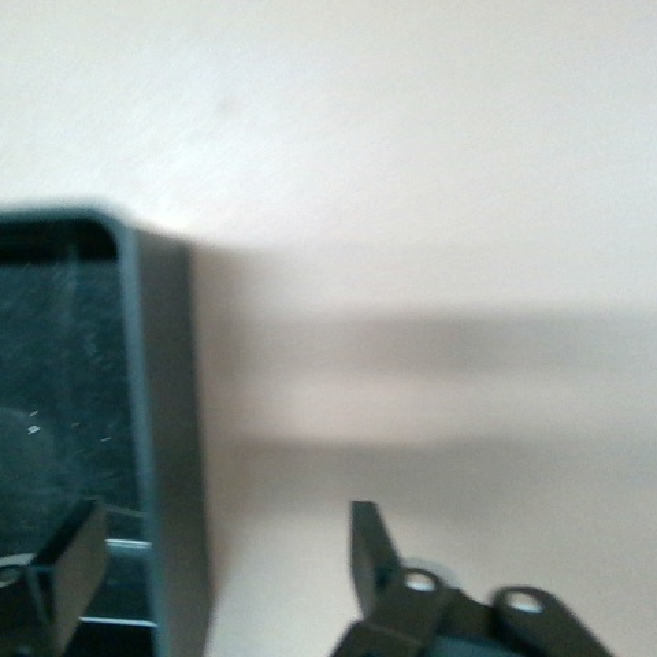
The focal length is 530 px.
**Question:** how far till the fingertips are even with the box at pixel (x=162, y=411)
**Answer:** 1.2in

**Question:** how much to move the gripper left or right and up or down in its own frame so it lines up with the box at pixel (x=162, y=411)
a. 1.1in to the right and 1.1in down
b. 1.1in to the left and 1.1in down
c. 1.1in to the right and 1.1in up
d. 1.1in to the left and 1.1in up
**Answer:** d. 1.1in to the left and 1.1in up

